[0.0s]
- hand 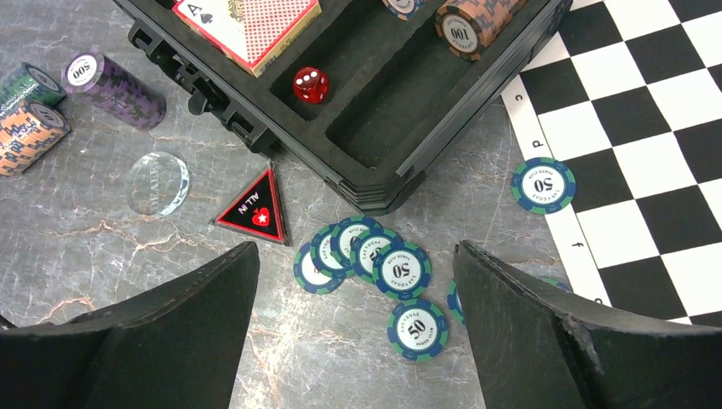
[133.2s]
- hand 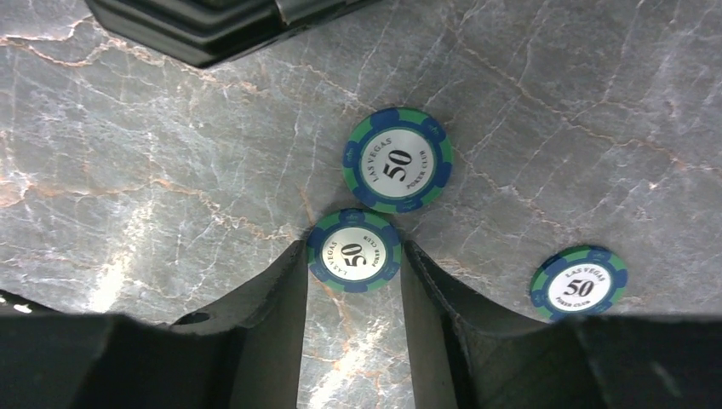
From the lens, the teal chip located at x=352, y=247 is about 15 cm away.
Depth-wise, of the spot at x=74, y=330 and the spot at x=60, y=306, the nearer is the spot at x=74, y=330.
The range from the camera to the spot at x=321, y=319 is 17 cm.
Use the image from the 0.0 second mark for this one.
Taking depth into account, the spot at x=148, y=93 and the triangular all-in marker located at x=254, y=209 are 15 cm apart.
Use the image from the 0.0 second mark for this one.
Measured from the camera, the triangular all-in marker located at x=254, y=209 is 29 cm away.
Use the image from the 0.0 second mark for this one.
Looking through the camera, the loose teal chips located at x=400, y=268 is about 25 cm away.
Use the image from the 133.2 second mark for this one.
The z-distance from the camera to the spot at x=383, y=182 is 14 cm.
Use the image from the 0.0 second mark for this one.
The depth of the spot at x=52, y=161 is 35 cm.
